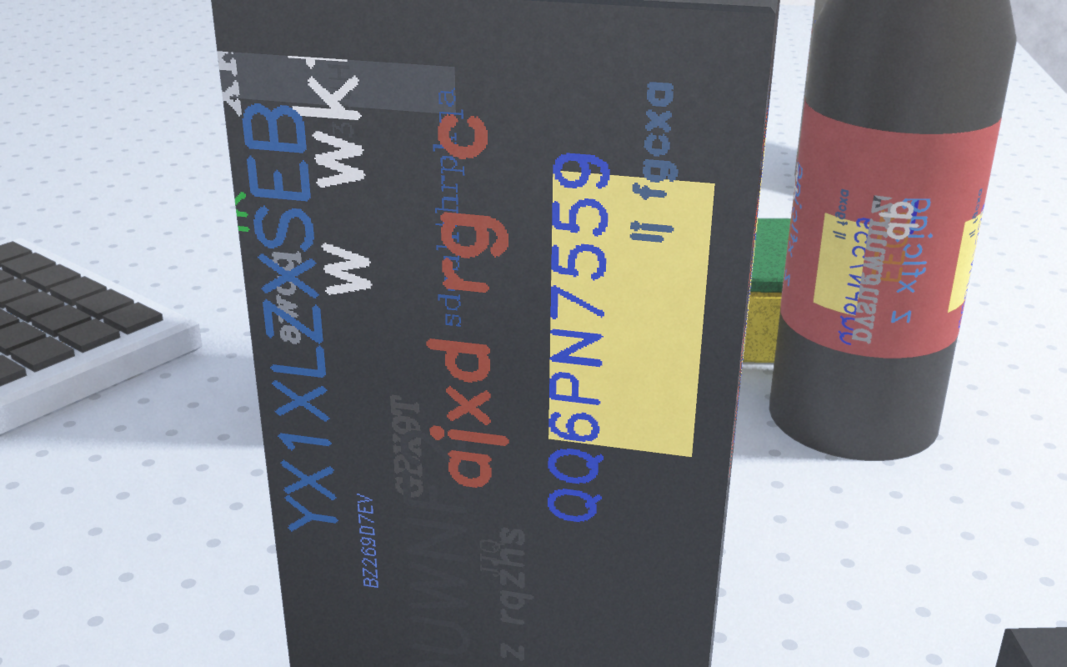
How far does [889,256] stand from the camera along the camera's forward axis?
1.184 ft

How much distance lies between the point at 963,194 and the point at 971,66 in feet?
0.133

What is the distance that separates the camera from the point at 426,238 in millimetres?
200

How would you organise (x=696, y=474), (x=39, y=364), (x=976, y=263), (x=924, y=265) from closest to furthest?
(x=696, y=474), (x=924, y=265), (x=39, y=364), (x=976, y=263)

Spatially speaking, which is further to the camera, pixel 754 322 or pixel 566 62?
pixel 754 322

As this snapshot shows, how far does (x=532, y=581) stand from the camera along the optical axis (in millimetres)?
229

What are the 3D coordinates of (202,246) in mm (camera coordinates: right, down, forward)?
(-158, -41, 553)

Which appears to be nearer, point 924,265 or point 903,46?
point 903,46

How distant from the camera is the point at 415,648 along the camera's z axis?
24.5cm

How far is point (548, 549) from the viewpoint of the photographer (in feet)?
0.738

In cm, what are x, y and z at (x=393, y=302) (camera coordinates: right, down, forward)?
(-2.5, -0.6, 20.7)

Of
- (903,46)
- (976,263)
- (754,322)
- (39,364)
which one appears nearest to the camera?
(903,46)

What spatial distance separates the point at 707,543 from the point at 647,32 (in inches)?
3.73

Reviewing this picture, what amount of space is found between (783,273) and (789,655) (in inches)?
6.77

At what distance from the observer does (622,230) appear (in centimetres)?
19.1

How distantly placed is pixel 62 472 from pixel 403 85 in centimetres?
25.4

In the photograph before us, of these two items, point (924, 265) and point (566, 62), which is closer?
point (566, 62)

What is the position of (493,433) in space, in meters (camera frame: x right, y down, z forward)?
(-0.007, 0.019, 0.216)

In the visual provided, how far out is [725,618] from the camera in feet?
1.067

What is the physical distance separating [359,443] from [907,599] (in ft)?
0.610

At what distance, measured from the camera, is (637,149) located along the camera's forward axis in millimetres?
185

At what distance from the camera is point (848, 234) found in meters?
0.363

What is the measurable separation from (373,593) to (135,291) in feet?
1.023
